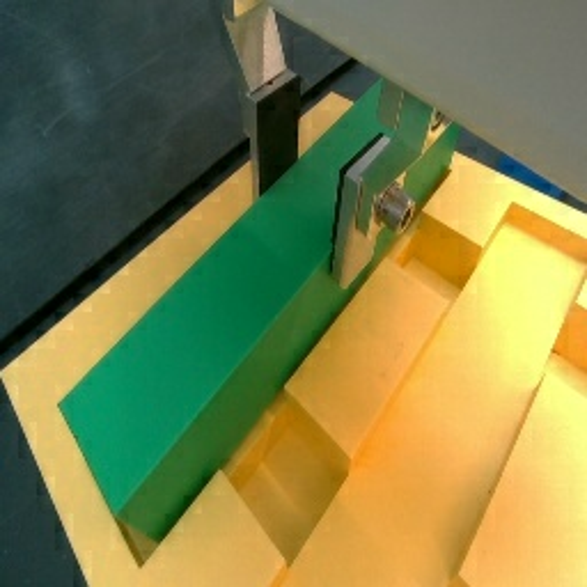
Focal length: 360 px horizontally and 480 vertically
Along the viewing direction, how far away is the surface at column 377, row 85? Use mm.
about 181 mm

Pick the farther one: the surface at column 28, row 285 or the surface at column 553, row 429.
the surface at column 28, row 285

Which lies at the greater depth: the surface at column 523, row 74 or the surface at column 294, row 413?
the surface at column 294, row 413

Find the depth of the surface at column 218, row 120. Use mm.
about 303 mm

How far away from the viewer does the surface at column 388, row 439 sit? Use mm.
about 137 mm

